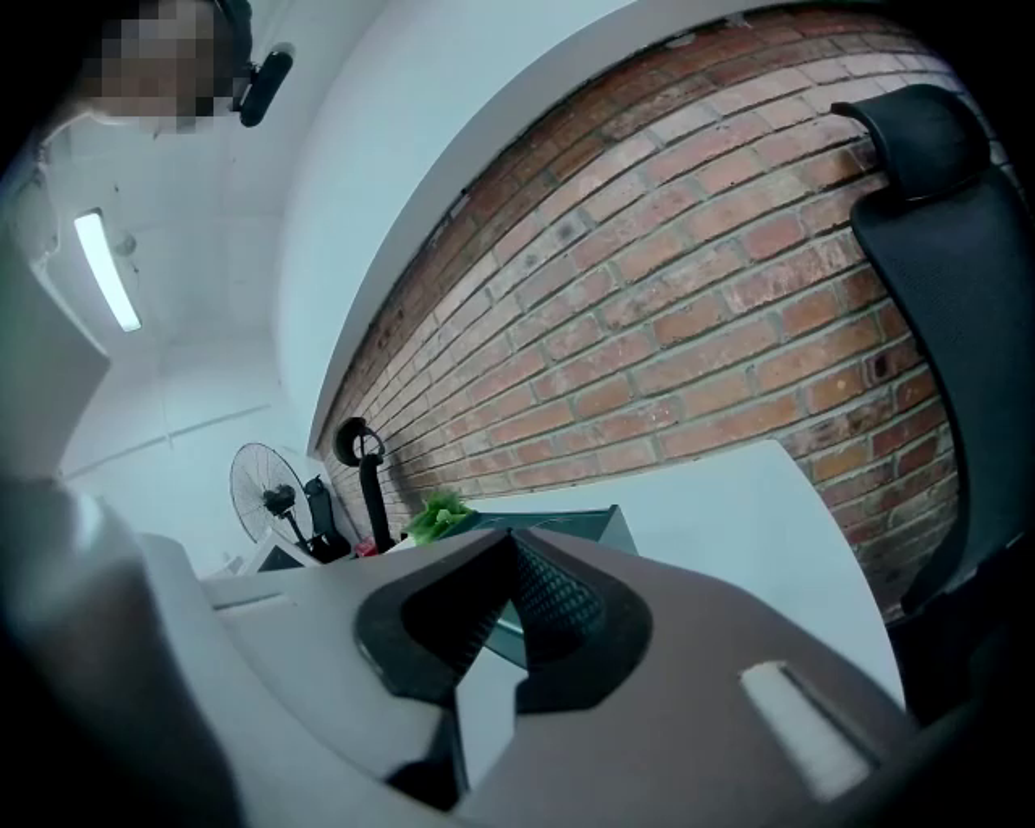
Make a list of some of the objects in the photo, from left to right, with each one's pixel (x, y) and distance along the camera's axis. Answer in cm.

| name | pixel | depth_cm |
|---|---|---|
| black office chair | [329, 544] | 171.3 |
| green leafy vegetable | [443, 510] | 44.1 |
| dark green box | [608, 528] | 19.3 |

